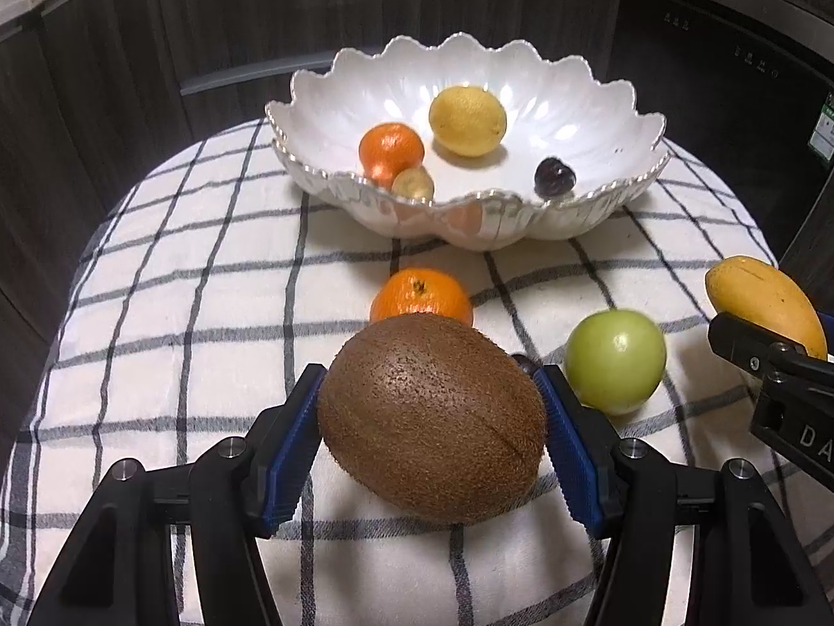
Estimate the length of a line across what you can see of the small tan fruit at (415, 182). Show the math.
Physical size: about 2.5 cm
Endpoints: (396, 177), (434, 187)
Size in pixels = sqrt((434 - 396)^2 + (187 - 177)^2) = 39 px
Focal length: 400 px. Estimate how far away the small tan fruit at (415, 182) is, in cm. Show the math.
Distance = focal length * physical size / size in pixels = 400 * 2.5 / 39 = 25.6 cm
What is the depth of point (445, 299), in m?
0.17
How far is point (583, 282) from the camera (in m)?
0.23
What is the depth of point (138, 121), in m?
0.71
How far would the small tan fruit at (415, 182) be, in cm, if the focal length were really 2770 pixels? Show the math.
Distance = focal length * physical size / size in pixels = 2770 * 2.5 / 39 = 177.6 cm
